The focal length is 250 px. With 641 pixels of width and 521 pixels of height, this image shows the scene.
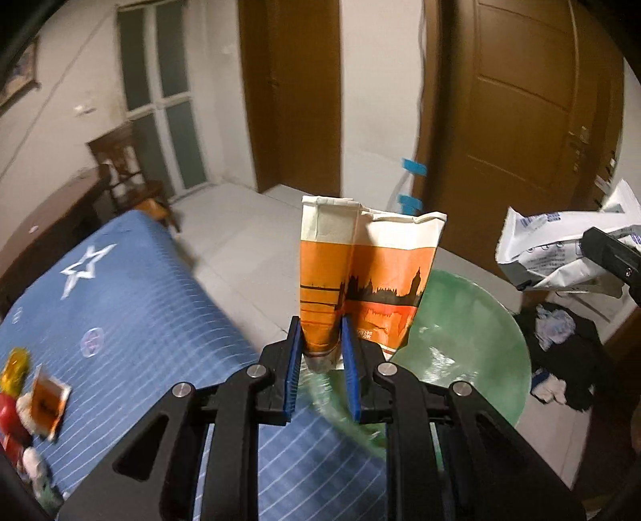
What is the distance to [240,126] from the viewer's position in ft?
5.782

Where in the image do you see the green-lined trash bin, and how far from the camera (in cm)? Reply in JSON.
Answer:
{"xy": [473, 321], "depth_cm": 28.8}

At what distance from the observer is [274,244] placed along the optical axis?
155.0cm

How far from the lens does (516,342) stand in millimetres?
219

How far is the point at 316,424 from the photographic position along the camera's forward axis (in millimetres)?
152

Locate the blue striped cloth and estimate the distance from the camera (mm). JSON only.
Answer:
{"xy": [120, 301], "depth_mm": 243}

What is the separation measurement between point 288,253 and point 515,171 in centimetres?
138.1

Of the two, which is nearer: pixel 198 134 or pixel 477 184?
pixel 477 184

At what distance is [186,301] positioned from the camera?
246mm

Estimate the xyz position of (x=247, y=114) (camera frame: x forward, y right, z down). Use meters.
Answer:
(1.612, -0.593, -1.191)

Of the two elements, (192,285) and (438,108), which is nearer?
(192,285)

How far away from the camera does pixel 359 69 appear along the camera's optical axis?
93.8 centimetres

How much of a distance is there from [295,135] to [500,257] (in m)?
1.931

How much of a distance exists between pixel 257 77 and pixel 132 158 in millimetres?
1222

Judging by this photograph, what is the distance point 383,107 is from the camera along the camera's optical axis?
39.52 inches

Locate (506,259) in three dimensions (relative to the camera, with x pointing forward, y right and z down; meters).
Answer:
(0.136, 0.127, -0.004)

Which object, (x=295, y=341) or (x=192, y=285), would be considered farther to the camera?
(x=192, y=285)

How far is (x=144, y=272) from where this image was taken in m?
0.282

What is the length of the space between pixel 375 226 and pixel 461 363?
307 millimetres

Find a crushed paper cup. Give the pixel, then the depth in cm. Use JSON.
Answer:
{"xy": [361, 281], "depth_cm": 12.2}
